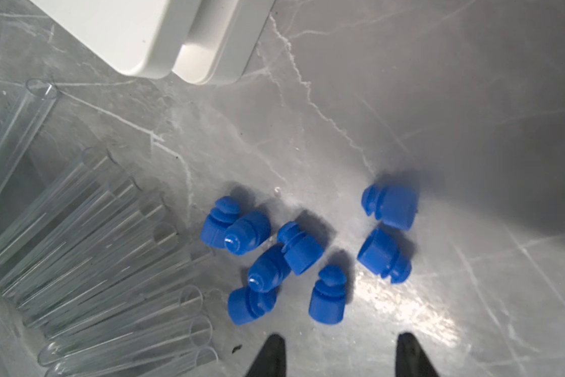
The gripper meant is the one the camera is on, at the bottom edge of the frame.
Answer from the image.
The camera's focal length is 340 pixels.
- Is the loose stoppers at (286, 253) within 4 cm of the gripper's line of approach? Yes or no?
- yes
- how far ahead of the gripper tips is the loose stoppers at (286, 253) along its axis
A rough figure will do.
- Around 5 cm forward.
